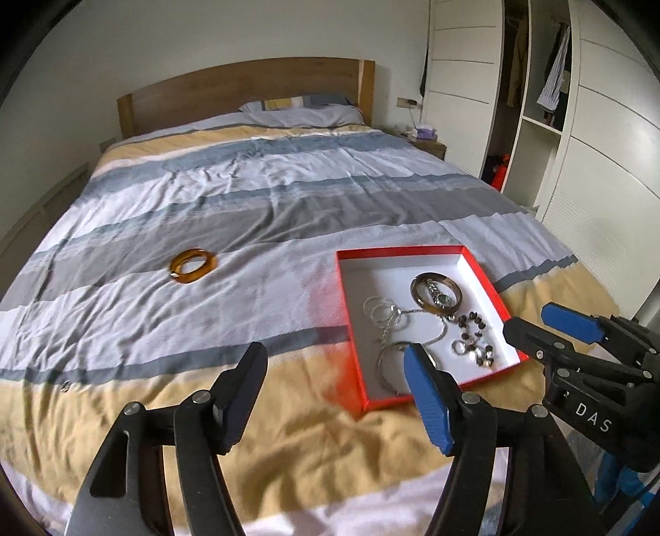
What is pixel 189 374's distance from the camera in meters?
0.234

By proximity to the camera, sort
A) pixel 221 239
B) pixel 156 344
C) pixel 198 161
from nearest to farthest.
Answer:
pixel 156 344, pixel 221 239, pixel 198 161

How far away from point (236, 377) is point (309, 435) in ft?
0.507

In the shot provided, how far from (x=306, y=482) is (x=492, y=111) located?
1809 mm

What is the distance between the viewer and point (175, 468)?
149 millimetres

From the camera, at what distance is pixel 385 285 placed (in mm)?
350

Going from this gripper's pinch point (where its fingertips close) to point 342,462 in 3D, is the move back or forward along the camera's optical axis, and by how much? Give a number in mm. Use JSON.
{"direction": "forward", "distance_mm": 54}

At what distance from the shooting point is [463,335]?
11.41 inches

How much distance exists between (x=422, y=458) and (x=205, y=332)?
0.278m

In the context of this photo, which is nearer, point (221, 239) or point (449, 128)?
point (221, 239)

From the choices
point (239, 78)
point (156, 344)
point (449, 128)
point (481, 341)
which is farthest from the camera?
point (449, 128)

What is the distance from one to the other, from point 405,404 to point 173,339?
278 mm

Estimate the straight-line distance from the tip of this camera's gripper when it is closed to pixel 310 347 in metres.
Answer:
0.151

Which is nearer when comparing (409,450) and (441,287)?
(409,450)

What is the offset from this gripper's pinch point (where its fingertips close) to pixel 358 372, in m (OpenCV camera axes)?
(0.021, 0.050, 0.094)

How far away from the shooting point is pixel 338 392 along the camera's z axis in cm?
23.2

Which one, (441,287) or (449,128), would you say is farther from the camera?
(449,128)

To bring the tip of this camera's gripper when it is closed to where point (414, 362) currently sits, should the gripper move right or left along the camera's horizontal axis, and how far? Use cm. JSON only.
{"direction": "right", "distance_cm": 3.5}

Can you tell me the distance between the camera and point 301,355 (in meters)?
0.265

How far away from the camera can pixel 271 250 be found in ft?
1.309

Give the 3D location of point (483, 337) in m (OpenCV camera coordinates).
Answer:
(0.194, 0.075, 0.287)

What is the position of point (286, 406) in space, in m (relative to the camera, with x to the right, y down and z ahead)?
(-0.046, 0.119, 0.218)

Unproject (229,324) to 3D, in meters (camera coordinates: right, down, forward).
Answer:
(-0.129, 0.053, 0.290)

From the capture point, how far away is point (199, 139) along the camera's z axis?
40.96 inches

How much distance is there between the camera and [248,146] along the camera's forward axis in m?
0.940

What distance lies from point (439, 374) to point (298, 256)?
324mm

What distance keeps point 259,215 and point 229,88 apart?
4.765 feet
